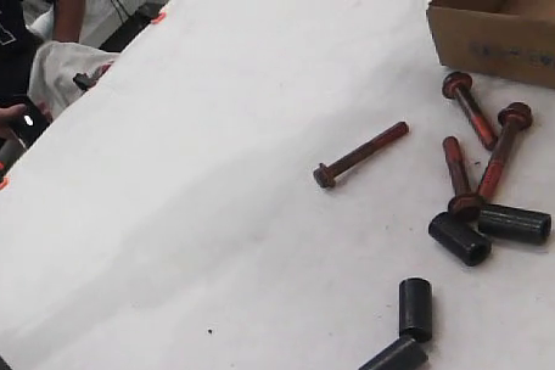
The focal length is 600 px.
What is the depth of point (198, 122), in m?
0.579
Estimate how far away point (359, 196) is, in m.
0.418
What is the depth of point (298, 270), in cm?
40.8
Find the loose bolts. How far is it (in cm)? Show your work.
Location: (363, 153)
Opposite edges: (316, 182), (402, 121)
Span in the image = sqrt((402 - 316)^2 + (182 - 121)^2) = 105 px
True span ≈ 7.3 cm
Distance from the camera = focal length * true span / span in the image = 600 * 7.3 / 105 = 41.7 cm
